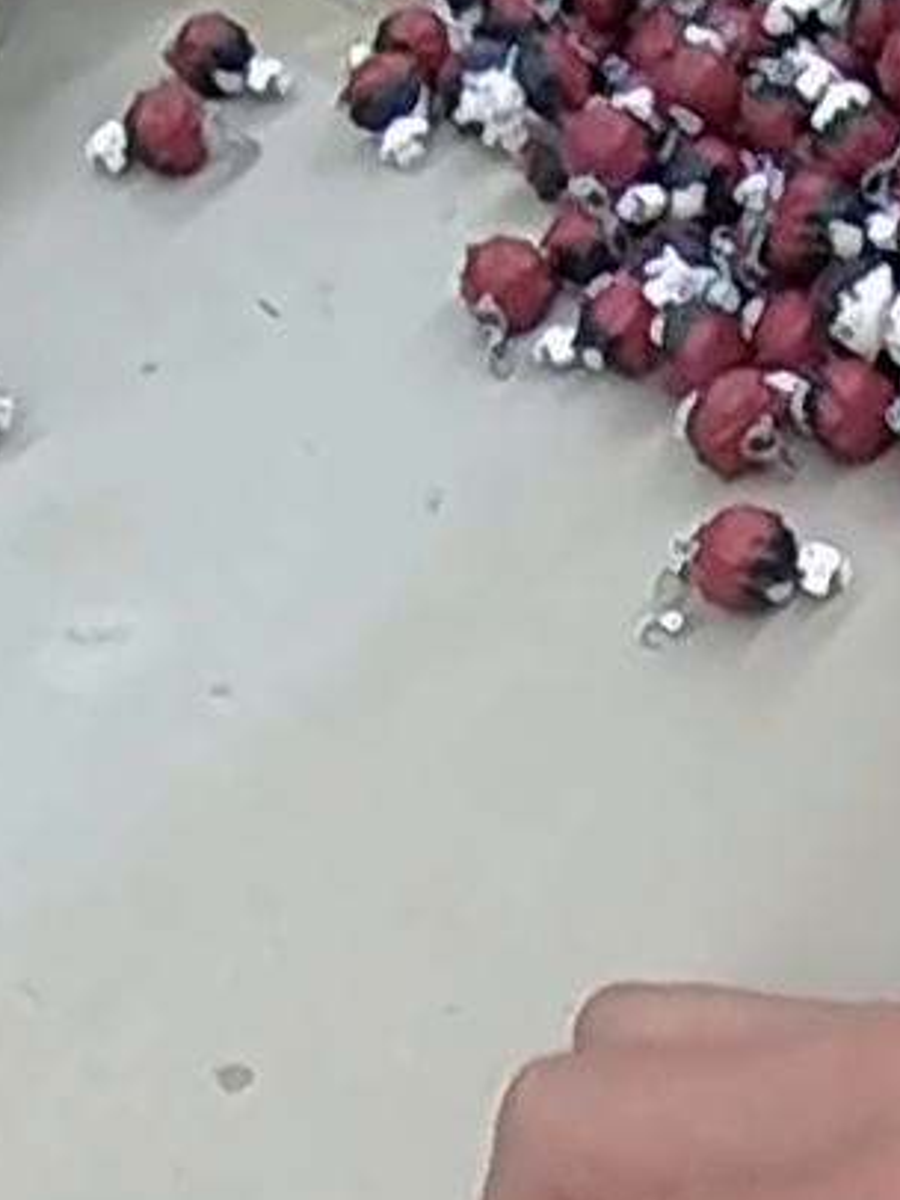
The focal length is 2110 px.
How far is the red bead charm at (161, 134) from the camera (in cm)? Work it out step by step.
Edge pixels: (84, 148), (258, 145)
Real size ≈ 4.2 cm
Size in pixels = √((258 - 84)² + (148 - 145)²) = 174 px
Distance from the camera = focal length × real size / size in pixels = 2110 × 4.2 / 174 = 50.9 cm
